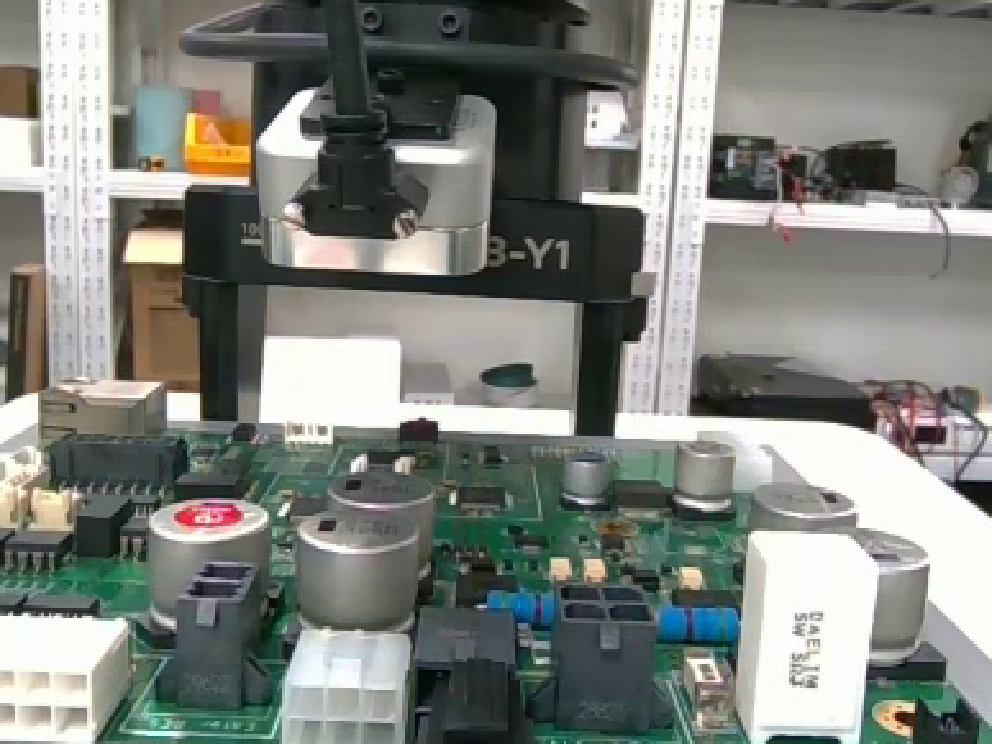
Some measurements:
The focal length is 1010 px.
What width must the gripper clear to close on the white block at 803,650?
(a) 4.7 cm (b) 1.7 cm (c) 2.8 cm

b

